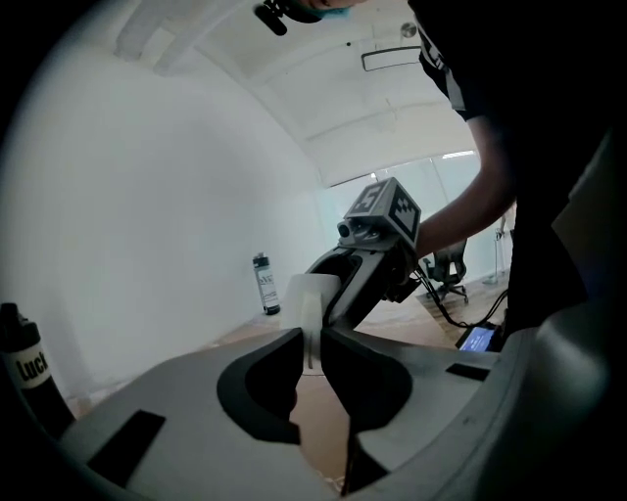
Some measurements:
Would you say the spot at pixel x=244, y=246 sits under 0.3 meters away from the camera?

No.

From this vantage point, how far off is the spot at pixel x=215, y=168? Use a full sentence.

The spot at pixel x=215, y=168 is at a depth of 0.509 meters.

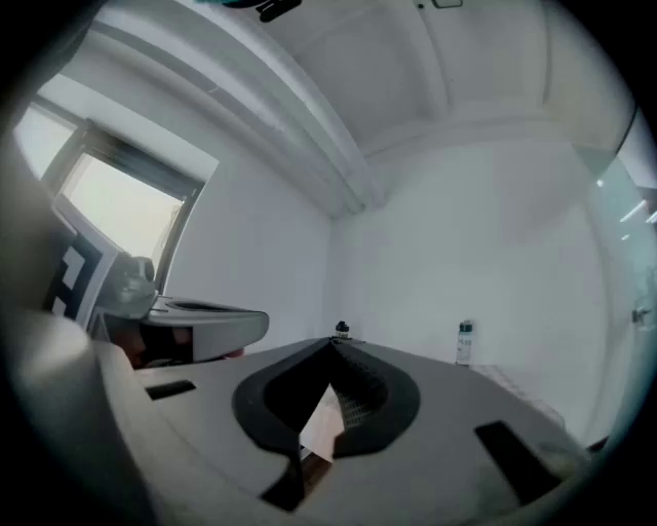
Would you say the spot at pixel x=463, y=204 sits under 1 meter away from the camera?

Yes.

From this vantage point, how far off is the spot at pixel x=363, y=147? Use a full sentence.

The spot at pixel x=363, y=147 is at a depth of 1.021 meters.

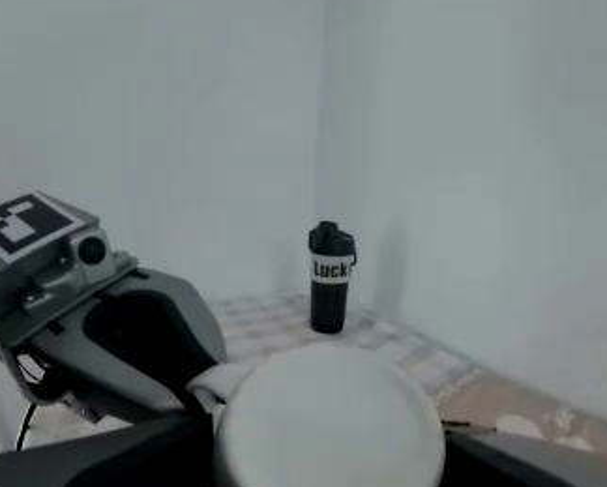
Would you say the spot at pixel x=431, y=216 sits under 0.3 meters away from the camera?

No.

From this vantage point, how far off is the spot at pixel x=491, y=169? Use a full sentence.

The spot at pixel x=491, y=169 is at a depth of 0.400 meters.

